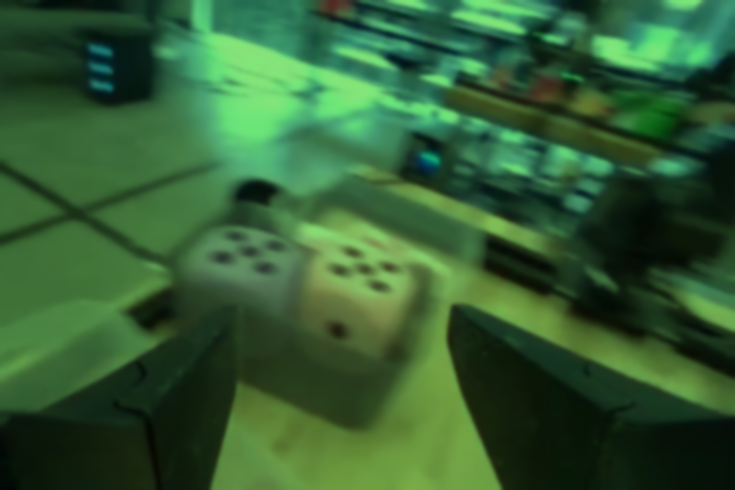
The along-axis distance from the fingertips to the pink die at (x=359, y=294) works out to 20.1 centimeters.
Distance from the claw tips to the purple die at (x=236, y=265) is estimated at 22.9 centimeters.
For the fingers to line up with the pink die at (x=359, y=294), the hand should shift 2.5 centimeters right.
